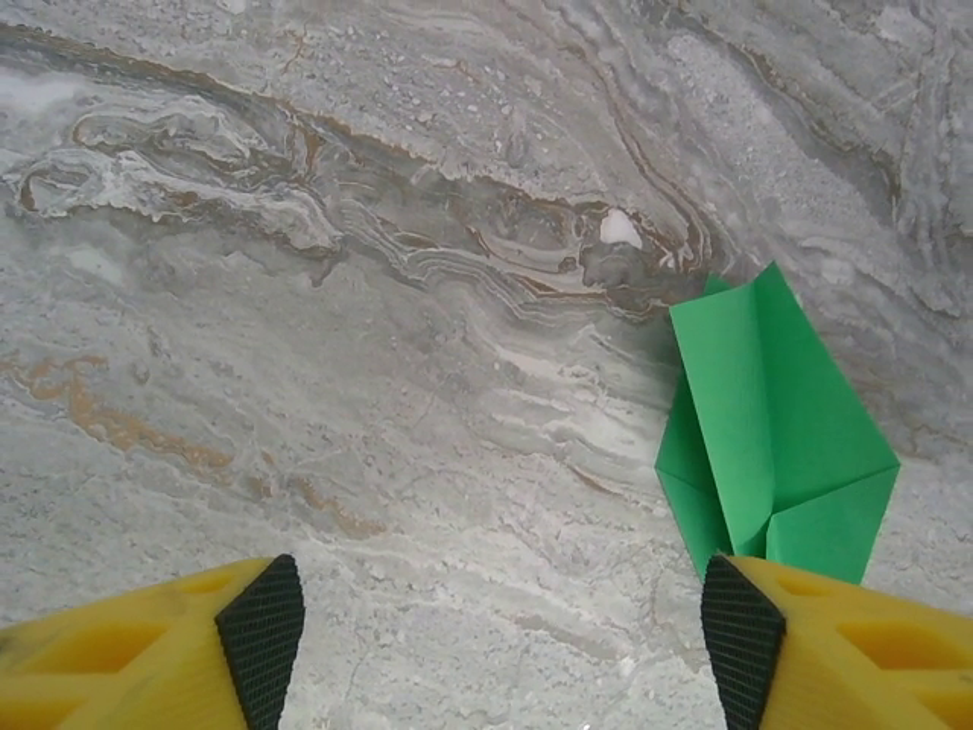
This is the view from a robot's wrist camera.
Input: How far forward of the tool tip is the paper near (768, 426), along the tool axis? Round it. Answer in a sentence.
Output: To be level with the paper near (768, 426), the gripper must still advance 15 centimetres.
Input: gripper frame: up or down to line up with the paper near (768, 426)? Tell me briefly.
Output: Shift down.
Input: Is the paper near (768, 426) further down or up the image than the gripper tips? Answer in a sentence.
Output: In the image, the paper near (768, 426) appears further up.
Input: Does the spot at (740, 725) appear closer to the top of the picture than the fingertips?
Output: No.
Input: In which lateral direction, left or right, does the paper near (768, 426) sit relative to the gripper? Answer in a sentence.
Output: In the photo, the paper near (768, 426) is found to the right of the gripper.
